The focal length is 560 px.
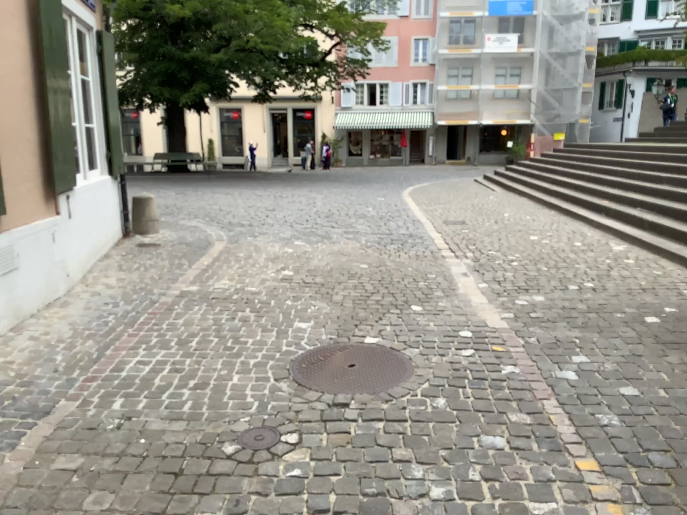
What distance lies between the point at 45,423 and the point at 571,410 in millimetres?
2453

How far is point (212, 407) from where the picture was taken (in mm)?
2711

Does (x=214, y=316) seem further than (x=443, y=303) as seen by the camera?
No

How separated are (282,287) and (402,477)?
2.59 meters

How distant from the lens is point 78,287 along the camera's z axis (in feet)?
14.8

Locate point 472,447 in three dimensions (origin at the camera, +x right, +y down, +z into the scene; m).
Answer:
(0.57, 0.81, 2.39)

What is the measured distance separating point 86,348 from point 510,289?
3.14 metres

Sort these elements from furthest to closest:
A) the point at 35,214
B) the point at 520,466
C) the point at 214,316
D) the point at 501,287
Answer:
1. the point at 501,287
2. the point at 35,214
3. the point at 214,316
4. the point at 520,466

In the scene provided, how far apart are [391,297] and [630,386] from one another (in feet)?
6.15

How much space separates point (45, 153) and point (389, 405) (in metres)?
3.18

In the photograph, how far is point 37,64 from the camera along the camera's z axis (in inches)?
161

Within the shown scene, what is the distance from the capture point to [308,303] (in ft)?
13.9

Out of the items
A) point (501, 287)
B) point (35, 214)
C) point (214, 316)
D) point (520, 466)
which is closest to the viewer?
point (520, 466)

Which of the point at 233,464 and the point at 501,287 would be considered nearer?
the point at 233,464

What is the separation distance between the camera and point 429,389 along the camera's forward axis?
2.90 m

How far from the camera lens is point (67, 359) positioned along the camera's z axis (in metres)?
3.22

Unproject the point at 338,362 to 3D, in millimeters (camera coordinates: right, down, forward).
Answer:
(2, 596, 3211)

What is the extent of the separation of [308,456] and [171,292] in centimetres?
245

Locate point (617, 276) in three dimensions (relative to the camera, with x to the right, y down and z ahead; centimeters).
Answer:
(243, 16, 490)

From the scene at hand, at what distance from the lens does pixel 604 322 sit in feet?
12.5

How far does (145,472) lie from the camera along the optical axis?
7.29ft

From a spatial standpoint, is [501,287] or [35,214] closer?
[35,214]

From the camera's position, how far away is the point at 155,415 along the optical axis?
2.64 meters
